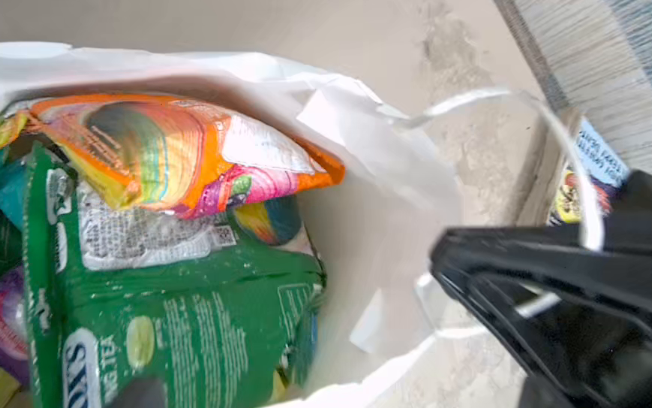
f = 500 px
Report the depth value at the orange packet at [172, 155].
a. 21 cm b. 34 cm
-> a
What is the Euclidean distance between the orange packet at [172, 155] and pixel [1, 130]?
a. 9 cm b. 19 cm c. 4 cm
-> a
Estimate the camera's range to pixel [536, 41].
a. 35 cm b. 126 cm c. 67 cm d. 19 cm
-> c
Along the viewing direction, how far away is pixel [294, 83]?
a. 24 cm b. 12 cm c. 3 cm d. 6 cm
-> a
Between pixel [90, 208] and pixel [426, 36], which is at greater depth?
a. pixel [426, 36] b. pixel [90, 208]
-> a
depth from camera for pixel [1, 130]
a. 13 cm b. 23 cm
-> b
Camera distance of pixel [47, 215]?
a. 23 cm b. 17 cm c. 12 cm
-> a
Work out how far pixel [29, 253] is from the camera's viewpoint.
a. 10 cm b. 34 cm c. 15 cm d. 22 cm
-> d
